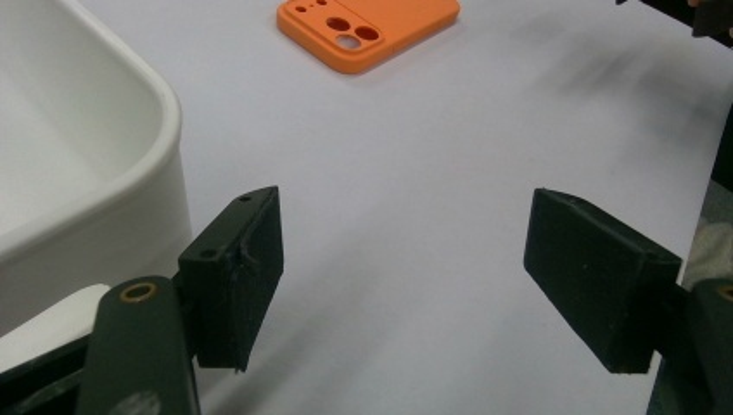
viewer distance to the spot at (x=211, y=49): 23 centimeters.
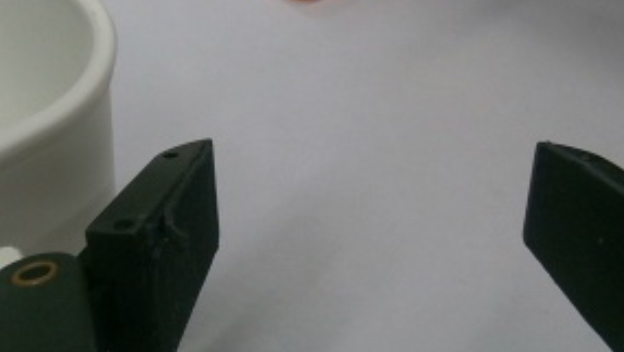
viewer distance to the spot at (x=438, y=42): 26 centimeters.
